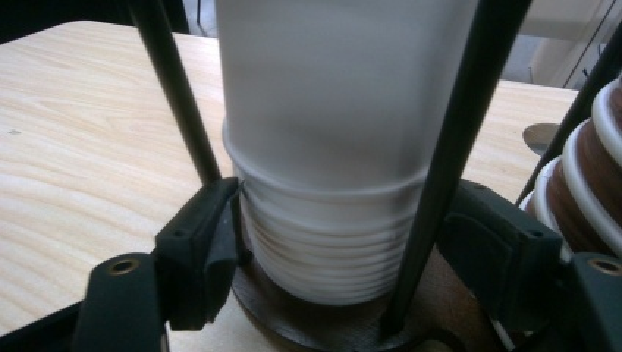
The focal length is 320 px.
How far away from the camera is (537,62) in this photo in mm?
1454

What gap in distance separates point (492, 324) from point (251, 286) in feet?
0.296

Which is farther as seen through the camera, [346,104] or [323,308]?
[323,308]

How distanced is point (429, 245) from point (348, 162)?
1.05 inches

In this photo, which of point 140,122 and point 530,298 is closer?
point 530,298

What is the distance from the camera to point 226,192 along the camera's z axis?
8.2 cm

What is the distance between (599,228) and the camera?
7.1 cm

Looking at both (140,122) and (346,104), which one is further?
(140,122)

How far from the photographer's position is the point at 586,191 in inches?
2.99

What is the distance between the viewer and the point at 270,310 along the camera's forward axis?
0.400 ft

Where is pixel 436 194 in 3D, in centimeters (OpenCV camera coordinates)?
(2.4, 0.3, 6.1)

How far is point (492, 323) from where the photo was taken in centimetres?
11.3

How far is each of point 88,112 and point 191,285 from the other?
26.2 centimetres

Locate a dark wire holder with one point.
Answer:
(323, 323)

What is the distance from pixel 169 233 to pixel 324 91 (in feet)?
0.135

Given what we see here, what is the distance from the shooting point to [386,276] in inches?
3.90

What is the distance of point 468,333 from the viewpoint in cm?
11.1

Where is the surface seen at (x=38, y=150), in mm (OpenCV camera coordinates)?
(-193, -18, 225)
